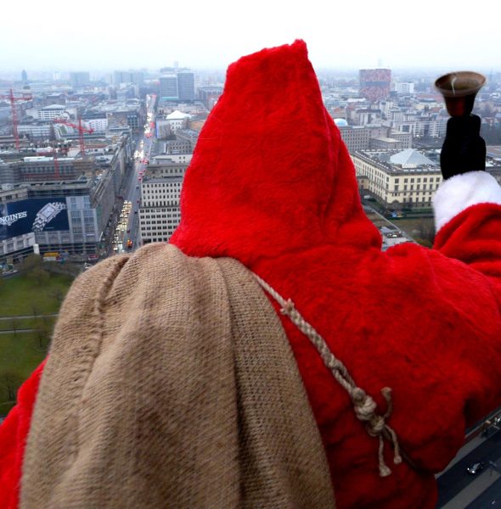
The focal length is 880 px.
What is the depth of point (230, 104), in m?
1.556
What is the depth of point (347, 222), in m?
1.547
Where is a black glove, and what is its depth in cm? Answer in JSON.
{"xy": [463, 147], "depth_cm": 179.5}
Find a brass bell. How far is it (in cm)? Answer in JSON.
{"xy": [459, 91], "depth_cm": 177.4}
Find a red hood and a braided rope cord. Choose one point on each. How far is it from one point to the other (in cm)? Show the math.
Red hood: at (271, 167), depth ≈ 150.0 cm
Braided rope cord: at (347, 384), depth ≈ 139.7 cm
Difference in the image plane ≈ 37.6 cm
Depth difference = 150.0 − 139.7 = 10.3 cm
Distance = √(difference in the image plane² + depth difference²) = √(37.6² + 10.3²) = 39.0 cm
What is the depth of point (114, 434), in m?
1.185
